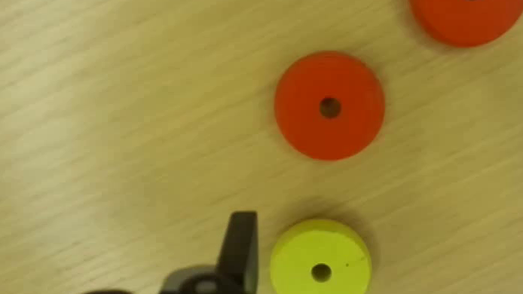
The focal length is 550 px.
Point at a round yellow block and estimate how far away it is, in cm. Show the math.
Location: (322, 292)
Endpoints: (269, 267), (371, 267)
Span in pixels = 371 − 269 = 102 px
Actual span ≈ 3.6 cm
Depth = focal length × actual span ÷ span in pixels = 550 × 3.6 ÷ 102 = 19.4 cm
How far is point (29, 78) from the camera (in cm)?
19.0
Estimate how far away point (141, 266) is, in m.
0.209
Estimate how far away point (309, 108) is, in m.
0.181
